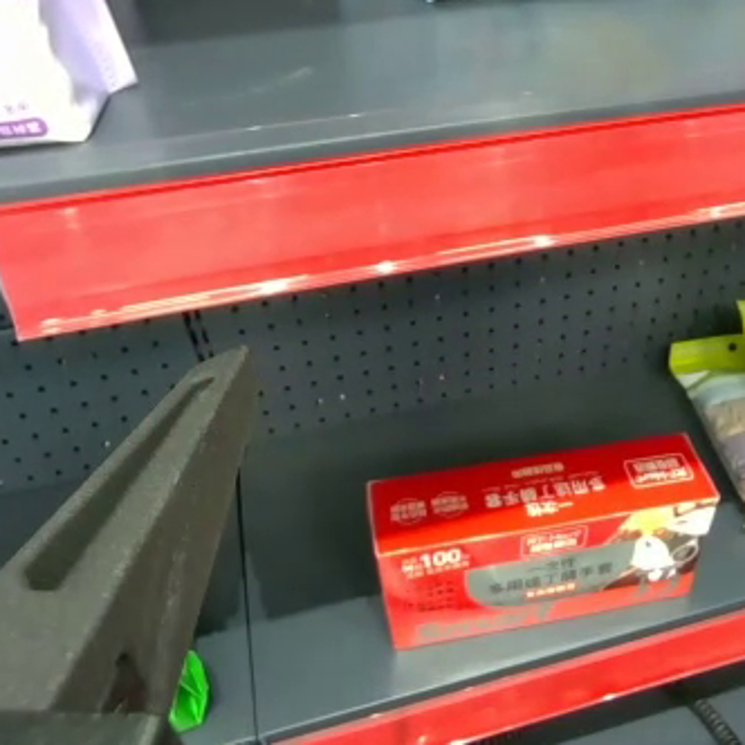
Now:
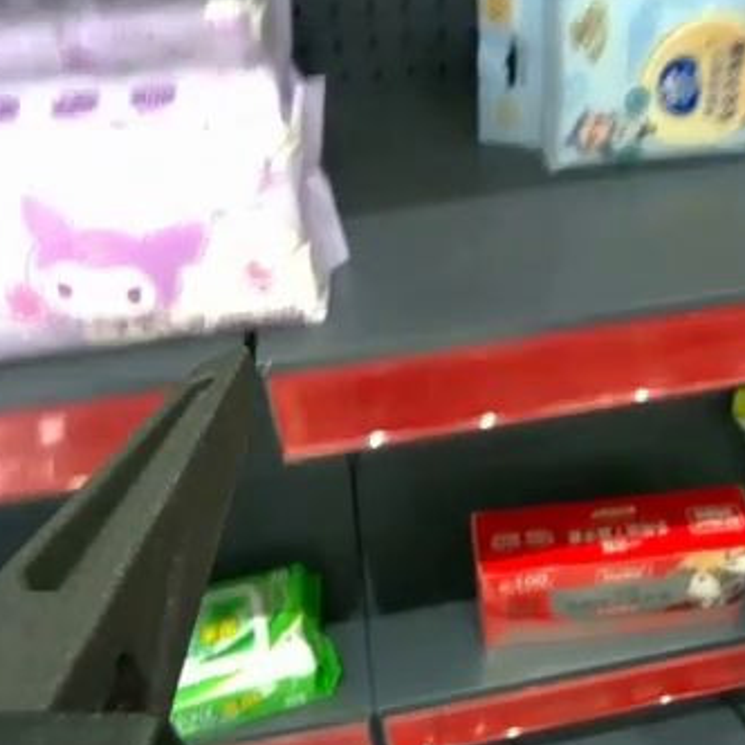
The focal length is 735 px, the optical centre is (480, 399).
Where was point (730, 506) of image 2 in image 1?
[674, 456]
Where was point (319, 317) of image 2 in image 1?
[77, 136]
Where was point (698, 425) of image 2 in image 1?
[633, 379]
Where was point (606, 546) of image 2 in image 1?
[532, 509]
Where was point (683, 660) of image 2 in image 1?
[631, 646]
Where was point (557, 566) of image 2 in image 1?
[473, 537]
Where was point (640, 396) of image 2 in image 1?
[551, 242]
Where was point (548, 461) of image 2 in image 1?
[465, 433]
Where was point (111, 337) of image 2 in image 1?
out of view
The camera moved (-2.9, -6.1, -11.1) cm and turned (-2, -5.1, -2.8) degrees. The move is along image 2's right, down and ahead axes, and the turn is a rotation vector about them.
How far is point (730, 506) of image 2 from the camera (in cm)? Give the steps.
Same point in image 1: (674, 456)
Lens distortion: small
With the camera's turn undone = (674, 456) rotated by (2, 5.1, 2.8) degrees = (743, 443)
Parallax in y = 443 - 506 = -63 px
Pixels from centre = 443 - 399 = 44 px
Depth = (focal length * move down - pixels from centre * move ahead) / parallax = (735 * (-6.1) - 44 * (-11.1)) / (-63) = (-4483.5 - (-488.4)) / (-63) = -3995.1 / (-63) = 63.4 cm
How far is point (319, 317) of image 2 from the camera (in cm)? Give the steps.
Same point in image 1: (77, 136)
Lens distortion: small
With the camera's turn undone = (77, 136) rotated by (2, 5.1, 2.8) degrees = (167, 101)
Parallax in y = 101 - 317 = -216 px
Pixels from centre = 101 - 399 = -298 px
Depth = (focal length * move down - pixels from centre * move ahead) / parallax = (735 * (-6.1) - (-298) * (-11.1)) / (-216) = (-4483.5 - 3307.8) / (-216) = -7791.3 / (-216) = 36.1 cm
